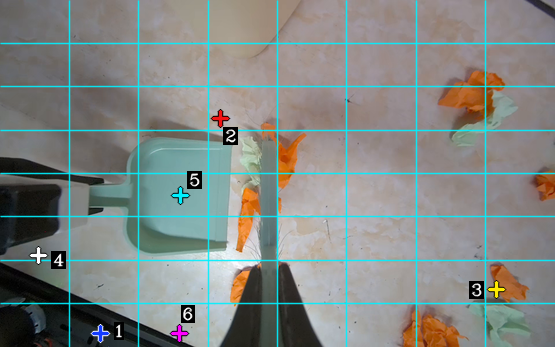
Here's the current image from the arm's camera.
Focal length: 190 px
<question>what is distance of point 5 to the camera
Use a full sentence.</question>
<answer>From where the picture was taken, point 5 is about 27.7 cm away.</answer>
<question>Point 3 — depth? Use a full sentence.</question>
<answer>Along the camera's viewing axis, point 3 is 32.1 cm out.</answer>
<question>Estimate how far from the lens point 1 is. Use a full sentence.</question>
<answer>The distance between the camera and point 1 comes out to 26.7 cm.</answer>
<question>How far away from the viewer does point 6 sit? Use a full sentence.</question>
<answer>Along the camera's viewing axis, point 6 is 28.2 cm out.</answer>
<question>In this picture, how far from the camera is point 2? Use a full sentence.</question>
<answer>Along the camera's viewing axis, point 2 is 29.0 cm out.</answer>
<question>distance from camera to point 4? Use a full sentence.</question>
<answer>By my estimate, point 4 is 27.0 cm from the camera.</answer>
